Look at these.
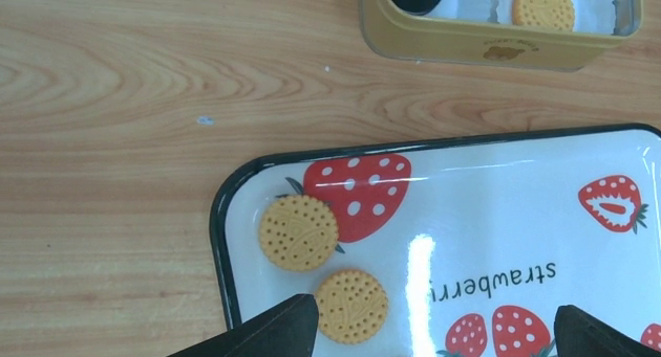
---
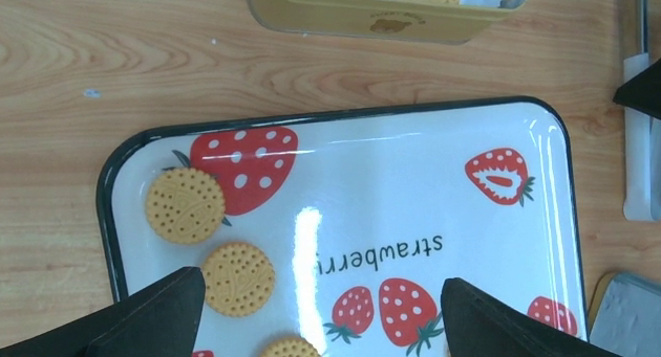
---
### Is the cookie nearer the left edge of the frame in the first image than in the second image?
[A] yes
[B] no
B

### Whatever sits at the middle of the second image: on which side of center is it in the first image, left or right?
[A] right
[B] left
A

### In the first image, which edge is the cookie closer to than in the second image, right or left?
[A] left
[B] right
B

